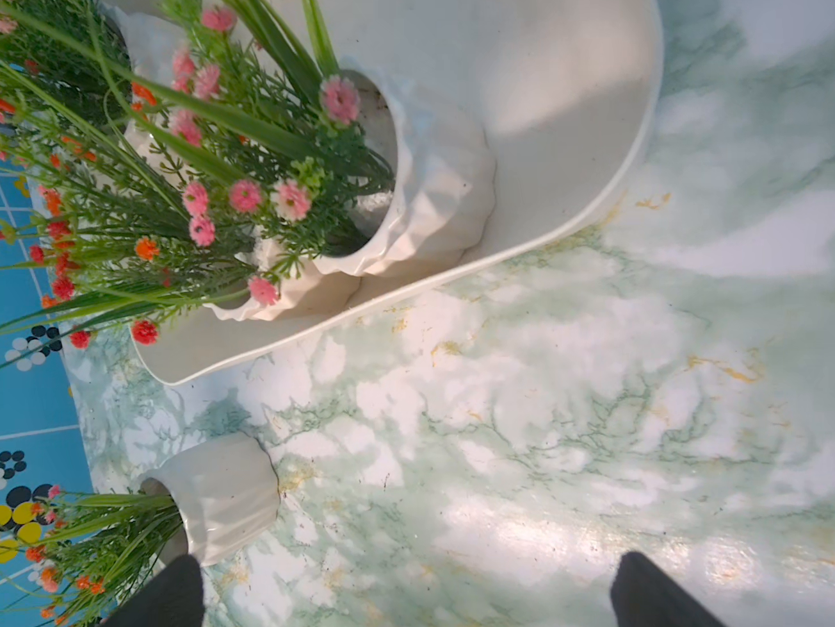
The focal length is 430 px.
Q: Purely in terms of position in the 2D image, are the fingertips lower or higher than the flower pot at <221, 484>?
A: lower
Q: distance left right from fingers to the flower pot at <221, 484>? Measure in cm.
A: 13.8 cm to the left
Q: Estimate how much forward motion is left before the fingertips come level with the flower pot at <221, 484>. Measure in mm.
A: 186 mm
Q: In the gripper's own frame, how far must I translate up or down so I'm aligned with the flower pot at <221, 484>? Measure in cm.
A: 15.9 cm down
